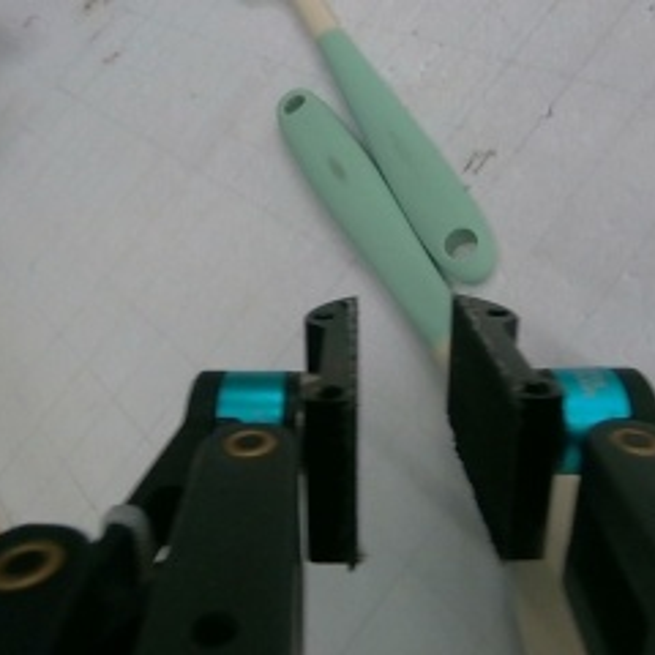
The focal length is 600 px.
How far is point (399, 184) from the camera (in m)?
0.156
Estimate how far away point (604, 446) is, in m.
0.065
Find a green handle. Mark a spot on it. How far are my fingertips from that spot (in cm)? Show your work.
Where the fingertips would meet: pixel (391, 360), depth ≈ 11.2 cm
Green handle: pixel (342, 173), depth ≈ 16.5 cm
Forward = object depth − fingertip depth = 16.5 − 11.2 = 5.3 cm
Right of the fingertips ≈ -0.9 cm
Down from the fingertips ≈ -4.9 cm
Total distance = √(forward² + right² + down²) = √(5.3² + (-0.9)² + (-4.9)²) = 7.3 cm
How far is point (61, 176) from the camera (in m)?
0.238
